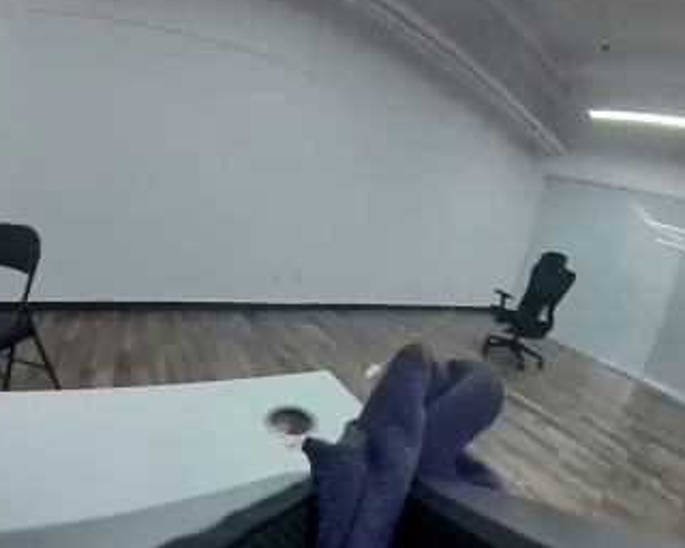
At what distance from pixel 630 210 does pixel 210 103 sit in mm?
4645

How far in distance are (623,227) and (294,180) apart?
12.889 feet

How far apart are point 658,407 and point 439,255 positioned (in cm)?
290.1

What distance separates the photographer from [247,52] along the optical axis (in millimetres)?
2307

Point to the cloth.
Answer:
(386, 508)

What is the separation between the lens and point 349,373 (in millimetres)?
2033

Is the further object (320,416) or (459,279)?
(459,279)

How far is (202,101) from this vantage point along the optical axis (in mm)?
2262

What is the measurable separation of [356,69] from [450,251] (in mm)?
2265

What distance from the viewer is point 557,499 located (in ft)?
3.554

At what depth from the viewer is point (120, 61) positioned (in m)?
1.900

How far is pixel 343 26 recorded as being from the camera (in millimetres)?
2583

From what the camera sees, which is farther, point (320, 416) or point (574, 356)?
point (574, 356)

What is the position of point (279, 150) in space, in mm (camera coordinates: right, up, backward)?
(-522, 1022, -2634)

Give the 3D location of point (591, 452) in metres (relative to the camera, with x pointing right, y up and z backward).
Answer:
(1.514, -1.040, -1.447)

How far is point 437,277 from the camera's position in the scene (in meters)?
3.863

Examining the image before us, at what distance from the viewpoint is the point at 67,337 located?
176.1 centimetres

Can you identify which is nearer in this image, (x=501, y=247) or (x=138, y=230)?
(x=138, y=230)
